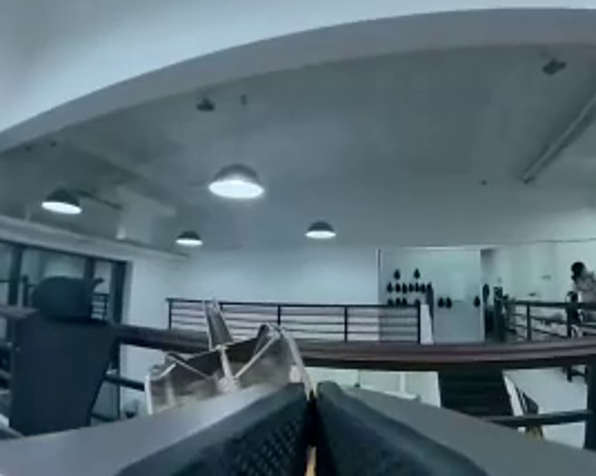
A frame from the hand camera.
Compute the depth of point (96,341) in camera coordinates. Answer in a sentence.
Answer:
The photo places point (96,341) at a depth of 1.15 m.
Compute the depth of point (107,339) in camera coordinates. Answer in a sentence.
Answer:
The photo places point (107,339) at a depth of 1.16 m.
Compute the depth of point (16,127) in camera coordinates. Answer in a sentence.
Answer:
The photo places point (16,127) at a depth of 2.14 m.
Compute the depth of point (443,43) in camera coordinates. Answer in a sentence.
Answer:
The photo places point (443,43) at a depth of 1.41 m.
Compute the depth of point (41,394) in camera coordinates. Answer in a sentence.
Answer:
The photo places point (41,394) at a depth of 1.08 m.
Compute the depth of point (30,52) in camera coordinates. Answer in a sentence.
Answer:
The photo places point (30,52) at a depth of 2.17 m.
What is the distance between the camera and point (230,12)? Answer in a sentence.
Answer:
The camera's distance to point (230,12) comes out to 1.57 m.
